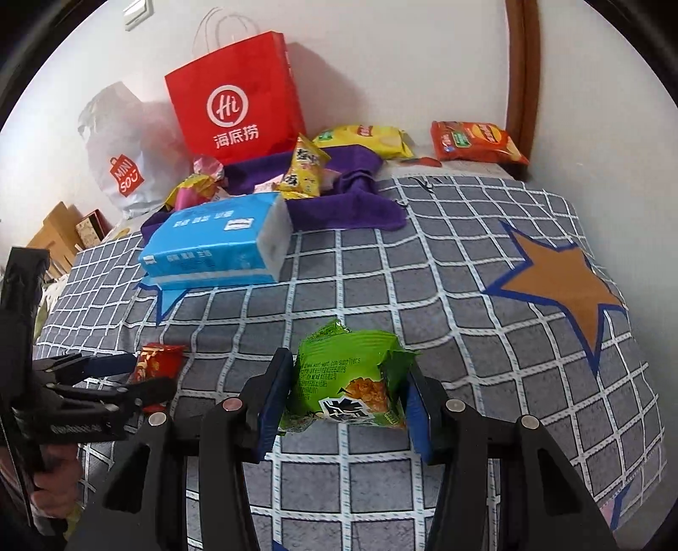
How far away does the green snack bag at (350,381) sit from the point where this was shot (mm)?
About 86 millimeters from the camera.
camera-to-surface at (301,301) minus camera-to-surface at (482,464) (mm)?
The surface at (301,301) is farther by 168 millimeters.
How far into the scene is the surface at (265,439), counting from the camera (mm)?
Maybe 71 millimeters.
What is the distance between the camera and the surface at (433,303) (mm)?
197 millimeters from the camera.
